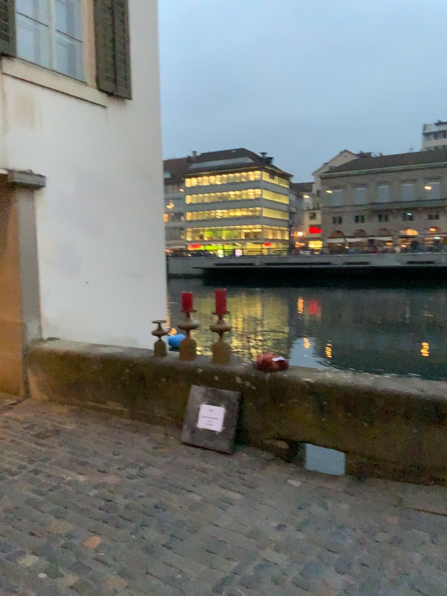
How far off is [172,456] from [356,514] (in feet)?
4.58

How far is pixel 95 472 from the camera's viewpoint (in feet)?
10.8

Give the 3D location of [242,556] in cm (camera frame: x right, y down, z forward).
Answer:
(9, 126, 235)

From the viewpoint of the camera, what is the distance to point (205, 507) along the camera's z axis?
283 cm

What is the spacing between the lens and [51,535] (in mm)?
2510

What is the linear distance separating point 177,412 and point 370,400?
1616mm

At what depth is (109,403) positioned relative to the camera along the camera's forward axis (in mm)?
4473

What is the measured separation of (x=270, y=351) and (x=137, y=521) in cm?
170

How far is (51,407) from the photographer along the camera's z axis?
4.64 m

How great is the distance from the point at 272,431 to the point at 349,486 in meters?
0.73

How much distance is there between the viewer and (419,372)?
3502 millimetres

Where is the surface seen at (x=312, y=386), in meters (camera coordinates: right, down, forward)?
(0.64, 0.68, 3.51)

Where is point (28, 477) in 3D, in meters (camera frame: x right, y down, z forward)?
(-1.26, 1.21, 3.20)

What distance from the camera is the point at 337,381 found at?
3.49 m

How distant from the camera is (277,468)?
344 cm

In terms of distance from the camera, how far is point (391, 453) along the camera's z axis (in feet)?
10.6

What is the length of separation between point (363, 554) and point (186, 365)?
6.96 feet
